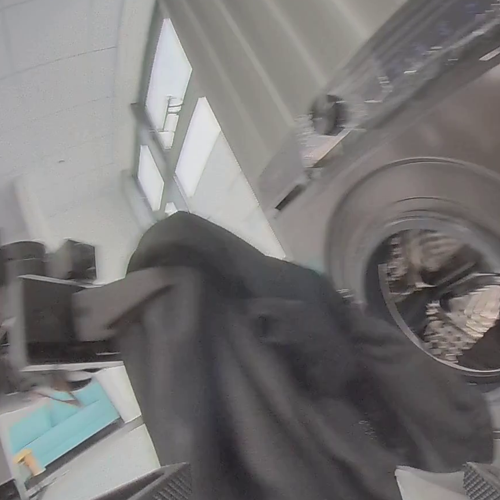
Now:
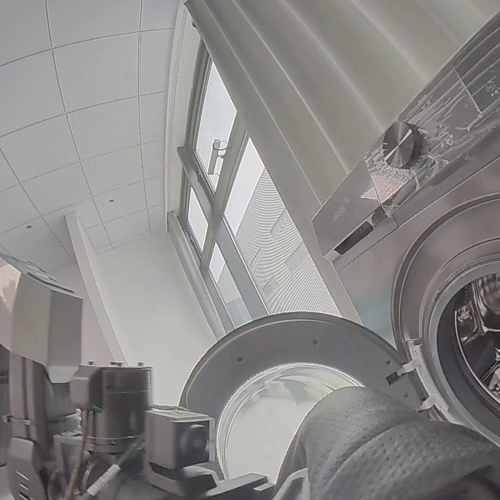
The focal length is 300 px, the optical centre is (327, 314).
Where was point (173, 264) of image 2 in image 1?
[127, 225]
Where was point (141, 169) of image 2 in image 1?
[92, 128]
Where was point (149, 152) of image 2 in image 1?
[101, 109]
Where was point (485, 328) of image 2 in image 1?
[420, 284]
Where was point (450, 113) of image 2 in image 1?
[365, 87]
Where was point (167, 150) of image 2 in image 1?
[119, 106]
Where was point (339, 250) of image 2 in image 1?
[278, 208]
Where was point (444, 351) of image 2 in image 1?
[371, 301]
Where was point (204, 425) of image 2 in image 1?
moved
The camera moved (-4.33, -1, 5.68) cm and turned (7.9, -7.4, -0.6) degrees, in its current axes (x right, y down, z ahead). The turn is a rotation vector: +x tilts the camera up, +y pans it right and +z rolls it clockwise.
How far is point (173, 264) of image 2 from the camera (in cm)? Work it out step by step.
Match in image 1: (127, 225)
Lens distortion: too large to triangulate
Estimated depth ≈ 386.7 cm
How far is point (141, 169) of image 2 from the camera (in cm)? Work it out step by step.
Match in image 1: (92, 128)
Lens distortion: too large to triangulate
Estimated depth ≈ 267.8 cm
